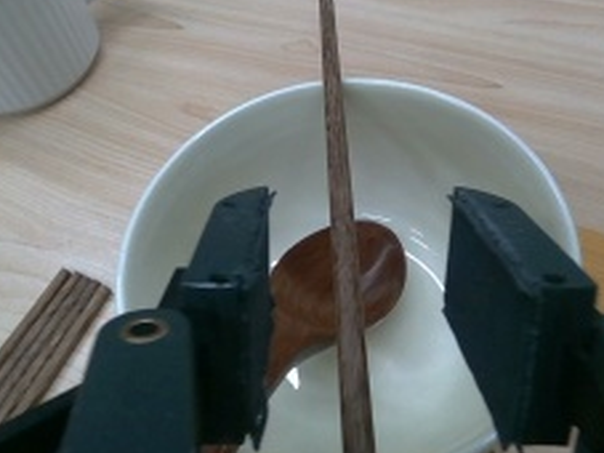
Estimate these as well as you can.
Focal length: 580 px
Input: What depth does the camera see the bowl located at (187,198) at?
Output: 18.0 centimeters, roughly.
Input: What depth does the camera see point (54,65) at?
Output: 28.5 centimeters, roughly.
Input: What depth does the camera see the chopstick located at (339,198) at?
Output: 14.7 centimeters, roughly.
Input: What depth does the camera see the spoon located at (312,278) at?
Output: 18.7 centimeters, roughly.
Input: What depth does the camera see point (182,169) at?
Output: 17.7 centimeters, roughly.
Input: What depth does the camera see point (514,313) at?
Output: 7.8 centimeters, roughly.
